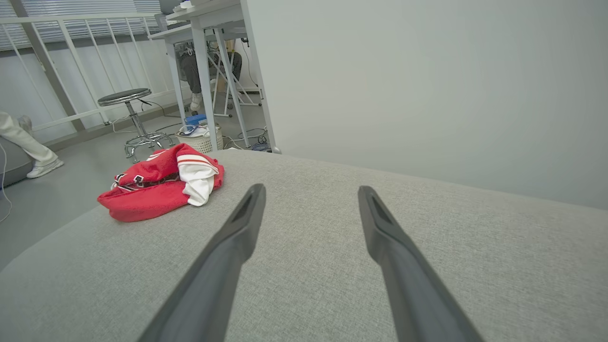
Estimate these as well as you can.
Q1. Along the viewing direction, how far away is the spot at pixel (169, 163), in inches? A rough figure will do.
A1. Around 16 in

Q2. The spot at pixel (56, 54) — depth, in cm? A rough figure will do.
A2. Around 216 cm

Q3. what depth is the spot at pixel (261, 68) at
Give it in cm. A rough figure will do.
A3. Around 75 cm

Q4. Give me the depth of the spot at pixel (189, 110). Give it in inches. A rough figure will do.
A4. Around 114 in

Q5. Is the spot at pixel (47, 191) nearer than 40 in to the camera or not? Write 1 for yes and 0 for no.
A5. 0

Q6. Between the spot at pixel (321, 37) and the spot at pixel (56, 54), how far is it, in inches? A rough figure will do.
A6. Around 120 in

